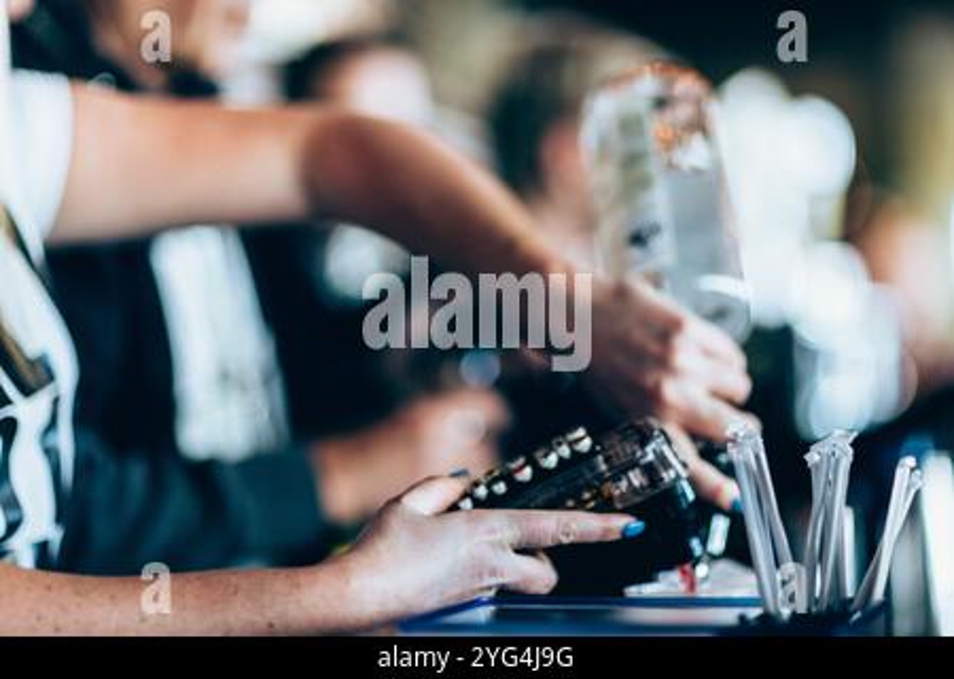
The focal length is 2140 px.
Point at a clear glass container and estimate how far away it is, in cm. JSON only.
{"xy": [664, 192], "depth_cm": 140.2}
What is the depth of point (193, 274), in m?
1.765
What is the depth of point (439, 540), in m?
1.229
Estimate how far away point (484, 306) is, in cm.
142.2
